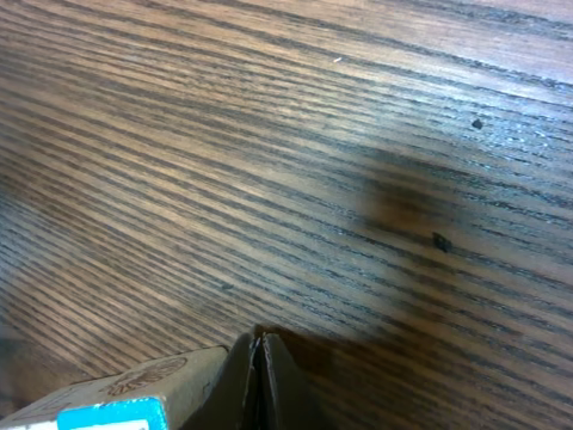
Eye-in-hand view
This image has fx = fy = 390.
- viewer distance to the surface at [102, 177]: 114 millimetres.
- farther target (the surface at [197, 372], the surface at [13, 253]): The surface at [13, 253].
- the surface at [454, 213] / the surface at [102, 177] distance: 97 millimetres.
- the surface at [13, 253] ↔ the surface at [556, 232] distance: 155 millimetres.
